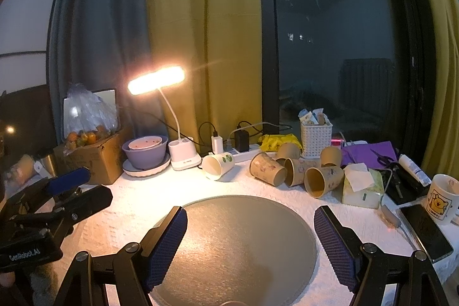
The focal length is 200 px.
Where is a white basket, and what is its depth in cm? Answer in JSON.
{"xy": [316, 136], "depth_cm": 60.6}
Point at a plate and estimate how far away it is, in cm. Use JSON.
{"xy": [147, 172], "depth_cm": 53.6}
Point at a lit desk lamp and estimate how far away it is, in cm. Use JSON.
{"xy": [157, 80], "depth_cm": 43.7}
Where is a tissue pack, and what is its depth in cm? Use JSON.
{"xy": [361, 188], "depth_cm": 36.0}
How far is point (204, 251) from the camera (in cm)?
29.9
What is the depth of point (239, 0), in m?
0.458
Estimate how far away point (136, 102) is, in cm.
60.4
